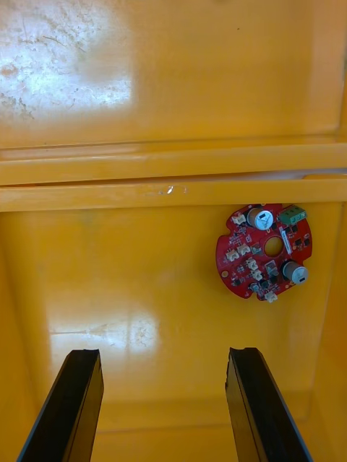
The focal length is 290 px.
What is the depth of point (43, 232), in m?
0.245
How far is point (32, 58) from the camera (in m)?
0.206
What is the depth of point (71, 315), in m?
0.270
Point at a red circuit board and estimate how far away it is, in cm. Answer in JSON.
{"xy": [236, 276], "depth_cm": 24.8}
